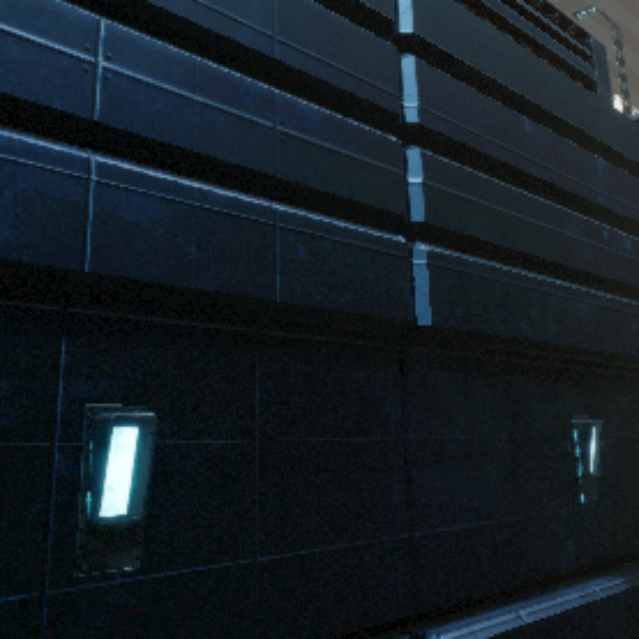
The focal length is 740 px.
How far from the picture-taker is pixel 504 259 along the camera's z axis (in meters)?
7.83

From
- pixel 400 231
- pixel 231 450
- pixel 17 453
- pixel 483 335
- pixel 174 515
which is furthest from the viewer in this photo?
pixel 483 335

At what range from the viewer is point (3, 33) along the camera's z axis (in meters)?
3.83

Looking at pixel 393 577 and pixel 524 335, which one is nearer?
pixel 393 577

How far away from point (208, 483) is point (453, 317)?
290 centimetres

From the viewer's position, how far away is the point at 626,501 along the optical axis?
368 inches

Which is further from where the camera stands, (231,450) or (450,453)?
(450,453)

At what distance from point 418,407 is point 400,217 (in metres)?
1.64

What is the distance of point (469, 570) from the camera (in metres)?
6.84

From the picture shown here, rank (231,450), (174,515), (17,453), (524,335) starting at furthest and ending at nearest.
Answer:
(524,335) → (231,450) → (174,515) → (17,453)

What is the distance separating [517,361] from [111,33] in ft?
17.6

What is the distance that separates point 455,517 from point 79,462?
3714 millimetres

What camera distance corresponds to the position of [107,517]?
169 inches

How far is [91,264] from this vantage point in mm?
4120

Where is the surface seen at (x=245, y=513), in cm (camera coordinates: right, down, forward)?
(-51, 125, 506)

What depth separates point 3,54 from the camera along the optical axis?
382 centimetres

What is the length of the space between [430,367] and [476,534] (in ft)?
5.02

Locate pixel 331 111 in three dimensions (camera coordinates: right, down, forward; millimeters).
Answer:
(85, -1721, 5941)

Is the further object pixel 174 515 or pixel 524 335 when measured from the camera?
pixel 524 335

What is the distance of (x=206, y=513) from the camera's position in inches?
190

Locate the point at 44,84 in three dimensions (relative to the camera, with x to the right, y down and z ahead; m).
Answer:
(-1.58, -1.35, 3.99)

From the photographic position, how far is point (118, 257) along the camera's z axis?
14.0 ft

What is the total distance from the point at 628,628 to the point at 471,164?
510 centimetres
